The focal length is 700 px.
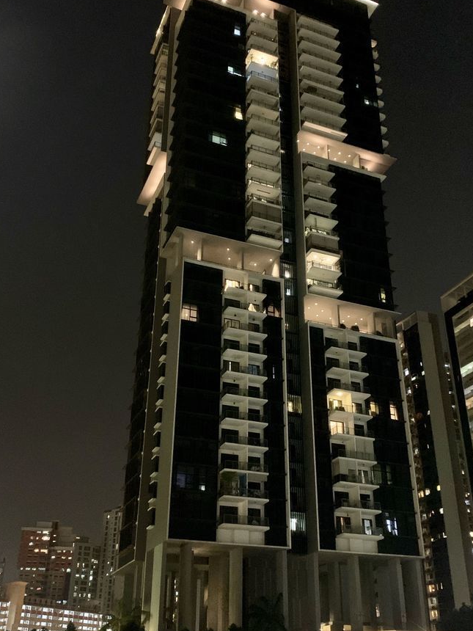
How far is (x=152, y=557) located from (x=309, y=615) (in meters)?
17.8

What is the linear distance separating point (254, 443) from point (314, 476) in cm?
795

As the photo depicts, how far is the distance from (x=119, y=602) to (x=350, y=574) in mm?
26255

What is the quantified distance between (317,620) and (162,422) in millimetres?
26799

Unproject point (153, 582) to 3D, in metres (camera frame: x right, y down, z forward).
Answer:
(-8.37, 27.41, 71.95)

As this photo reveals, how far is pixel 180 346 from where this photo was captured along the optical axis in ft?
259

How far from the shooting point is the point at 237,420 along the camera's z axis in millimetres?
77791

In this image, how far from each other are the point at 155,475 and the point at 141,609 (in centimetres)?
1331

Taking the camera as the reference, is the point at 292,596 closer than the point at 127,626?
No

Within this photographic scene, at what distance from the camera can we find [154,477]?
7682 centimetres

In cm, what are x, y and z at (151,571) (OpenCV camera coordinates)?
(-884, 2704, 7398)

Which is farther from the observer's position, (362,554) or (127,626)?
(362,554)

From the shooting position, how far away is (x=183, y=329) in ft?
263

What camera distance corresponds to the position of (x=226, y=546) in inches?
2851

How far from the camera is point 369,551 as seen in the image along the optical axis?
257 ft

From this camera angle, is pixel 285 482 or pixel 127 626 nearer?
pixel 127 626

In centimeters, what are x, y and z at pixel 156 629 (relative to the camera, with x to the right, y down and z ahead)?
(-764, 3046, 6813)

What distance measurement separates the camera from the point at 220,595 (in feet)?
250

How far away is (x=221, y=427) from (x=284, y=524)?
12455 millimetres

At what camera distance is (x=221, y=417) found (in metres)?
77.6

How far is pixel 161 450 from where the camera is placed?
247ft
